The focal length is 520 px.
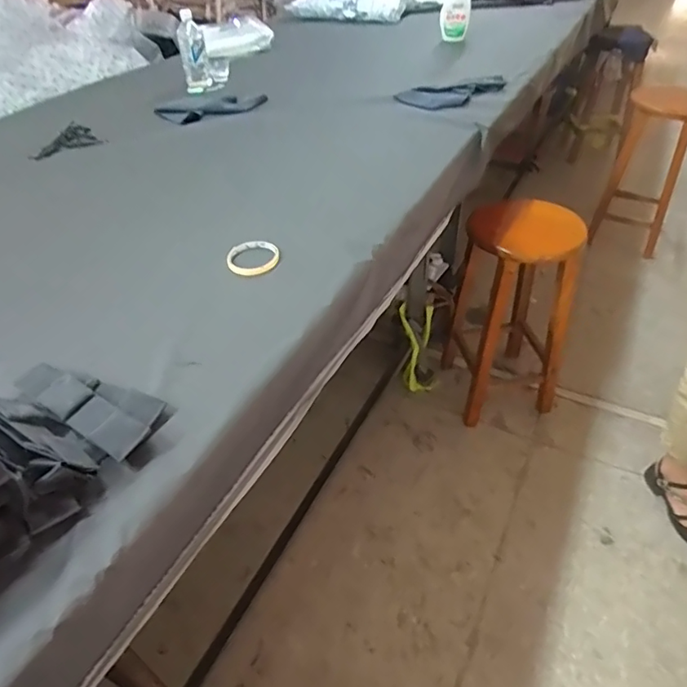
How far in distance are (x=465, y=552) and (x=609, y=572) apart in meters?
0.349

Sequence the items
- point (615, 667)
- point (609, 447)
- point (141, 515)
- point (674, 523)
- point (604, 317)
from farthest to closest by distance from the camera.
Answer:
point (604, 317) > point (609, 447) > point (674, 523) > point (615, 667) > point (141, 515)

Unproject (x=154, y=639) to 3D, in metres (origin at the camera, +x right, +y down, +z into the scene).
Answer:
(-0.450, 0.704, 1.243)

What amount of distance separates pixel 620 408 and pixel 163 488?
161.4 cm

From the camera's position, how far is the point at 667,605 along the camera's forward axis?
122.6 centimetres

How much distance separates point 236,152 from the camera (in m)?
1.453

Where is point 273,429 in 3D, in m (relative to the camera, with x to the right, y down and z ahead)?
(-0.097, 0.119, 0.724)

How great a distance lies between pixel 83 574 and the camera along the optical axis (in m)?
0.490

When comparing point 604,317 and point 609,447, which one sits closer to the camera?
point 609,447

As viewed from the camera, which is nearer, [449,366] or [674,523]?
[674,523]

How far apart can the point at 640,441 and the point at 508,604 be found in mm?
718

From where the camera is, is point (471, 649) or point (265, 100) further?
point (265, 100)

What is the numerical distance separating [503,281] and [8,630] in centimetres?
118.4

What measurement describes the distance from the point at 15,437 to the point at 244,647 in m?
0.890

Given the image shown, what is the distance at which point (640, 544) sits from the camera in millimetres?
1330

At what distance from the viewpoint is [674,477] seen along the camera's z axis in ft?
4.465

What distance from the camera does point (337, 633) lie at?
1230 millimetres

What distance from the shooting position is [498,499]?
146.7cm

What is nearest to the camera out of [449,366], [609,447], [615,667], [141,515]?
[141,515]

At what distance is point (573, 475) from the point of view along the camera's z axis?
4.923 ft

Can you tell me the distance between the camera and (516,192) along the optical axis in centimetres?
269.5

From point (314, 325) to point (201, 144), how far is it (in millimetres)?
932

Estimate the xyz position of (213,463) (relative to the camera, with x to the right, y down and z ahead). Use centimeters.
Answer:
(-14.9, 13.7, 59.6)
